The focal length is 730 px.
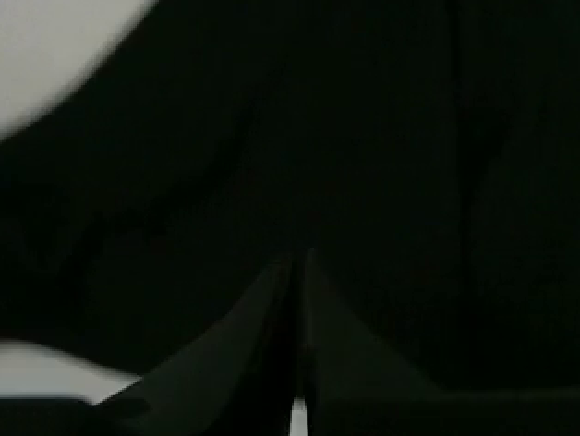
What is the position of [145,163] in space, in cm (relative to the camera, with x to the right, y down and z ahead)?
(-6.9, -2.6, 35.0)

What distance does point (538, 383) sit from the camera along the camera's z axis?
0.787 ft

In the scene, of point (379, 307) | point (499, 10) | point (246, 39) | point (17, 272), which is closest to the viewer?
point (499, 10)

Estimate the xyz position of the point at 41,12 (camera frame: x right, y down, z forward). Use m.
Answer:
(-0.142, -0.118, 0.415)

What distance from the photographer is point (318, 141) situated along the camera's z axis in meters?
0.29

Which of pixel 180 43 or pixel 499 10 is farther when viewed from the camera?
pixel 180 43

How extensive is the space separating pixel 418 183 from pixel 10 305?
9.41 inches

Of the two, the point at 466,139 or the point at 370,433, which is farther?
the point at 466,139

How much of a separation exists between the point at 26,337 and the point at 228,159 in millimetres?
171

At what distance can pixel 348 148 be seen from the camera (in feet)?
0.92

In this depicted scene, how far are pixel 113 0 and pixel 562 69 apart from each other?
24.4 centimetres

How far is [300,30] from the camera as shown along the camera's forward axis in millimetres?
295

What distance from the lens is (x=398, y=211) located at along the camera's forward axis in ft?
0.88

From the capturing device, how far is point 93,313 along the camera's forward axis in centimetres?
37.8

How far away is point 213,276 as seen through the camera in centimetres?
32.8

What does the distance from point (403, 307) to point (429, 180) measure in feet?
0.16

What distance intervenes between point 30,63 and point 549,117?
0.31 meters

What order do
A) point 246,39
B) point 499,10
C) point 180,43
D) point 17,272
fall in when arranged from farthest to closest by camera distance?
point 17,272 → point 180,43 → point 246,39 → point 499,10

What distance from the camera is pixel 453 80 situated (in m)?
0.25

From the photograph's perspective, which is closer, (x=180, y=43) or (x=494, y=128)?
(x=494, y=128)

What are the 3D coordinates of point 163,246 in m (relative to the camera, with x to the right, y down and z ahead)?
(-0.059, 0.013, 0.345)

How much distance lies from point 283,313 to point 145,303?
0.26m

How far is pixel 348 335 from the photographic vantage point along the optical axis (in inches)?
3.93
